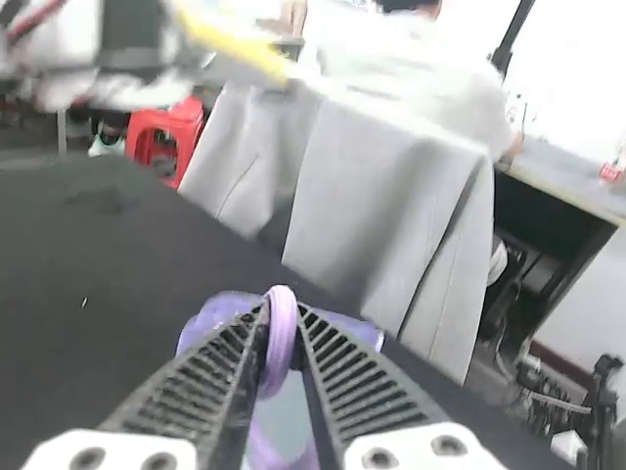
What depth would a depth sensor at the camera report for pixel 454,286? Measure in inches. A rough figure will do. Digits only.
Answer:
27
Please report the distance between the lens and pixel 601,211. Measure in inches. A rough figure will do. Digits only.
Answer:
53
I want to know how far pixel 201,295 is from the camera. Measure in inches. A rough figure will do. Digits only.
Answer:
22
